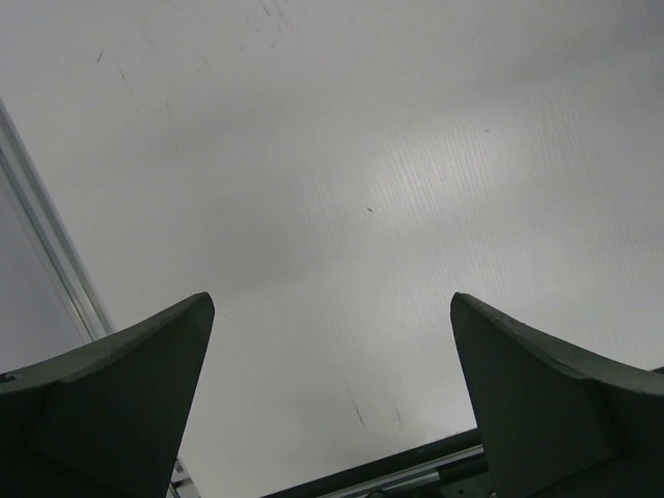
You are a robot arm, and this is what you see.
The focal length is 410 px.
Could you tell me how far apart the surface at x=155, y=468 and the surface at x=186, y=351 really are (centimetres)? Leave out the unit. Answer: 3.3
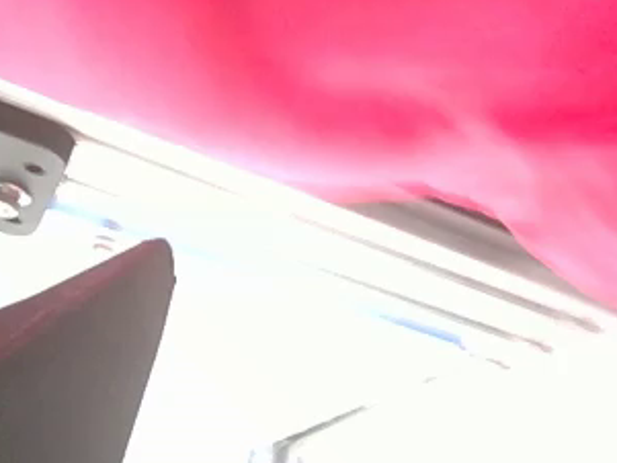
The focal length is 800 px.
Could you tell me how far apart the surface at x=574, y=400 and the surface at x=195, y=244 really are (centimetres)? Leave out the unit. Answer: 16.2
